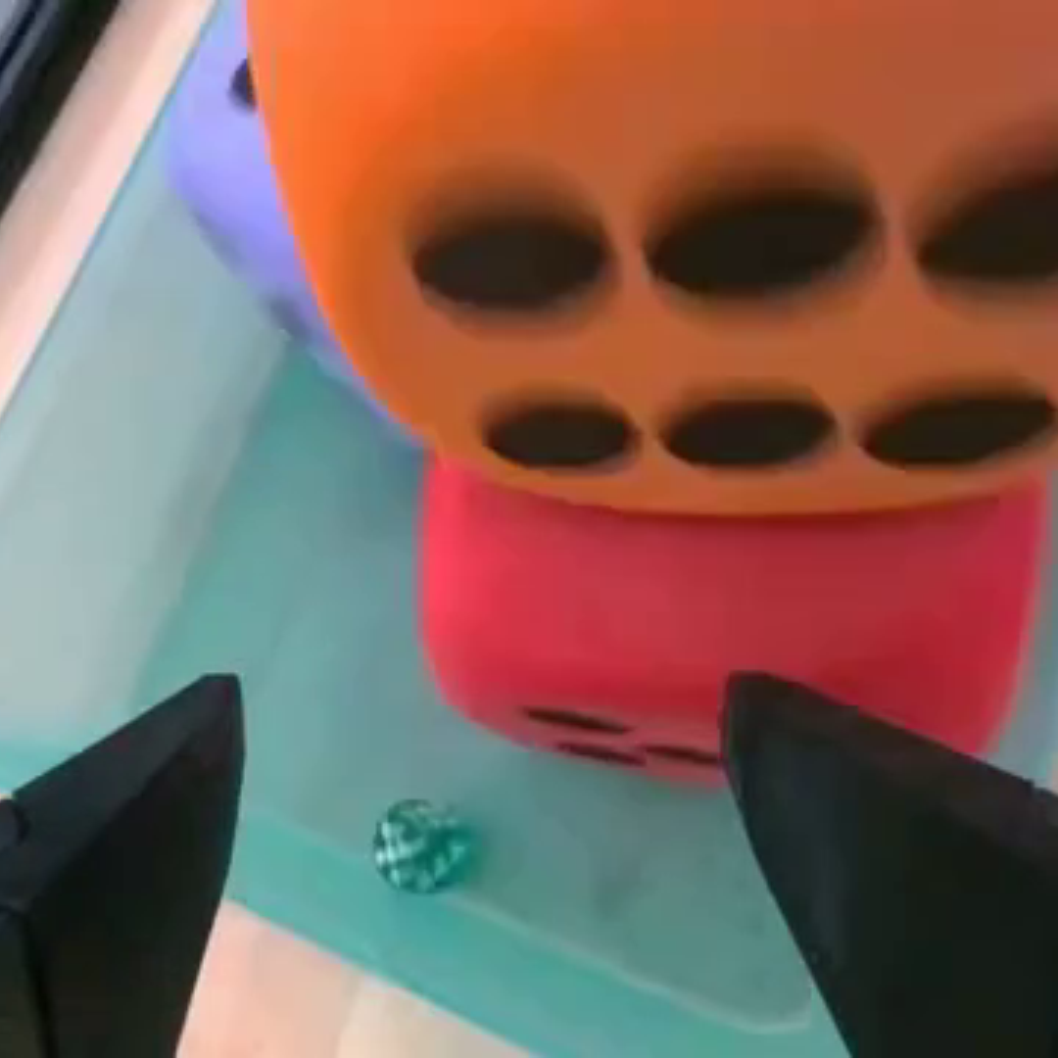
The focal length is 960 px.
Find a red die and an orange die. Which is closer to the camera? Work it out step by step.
Red die: at (727, 601), depth ≈ 11.6 cm
Orange die: at (742, 236), depth ≈ 6.8 cm
Compare the depths: 6.8 < 11.6
Answer: orange die
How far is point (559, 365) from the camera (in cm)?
8.5
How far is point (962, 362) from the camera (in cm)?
7.6
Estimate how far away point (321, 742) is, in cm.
21.5
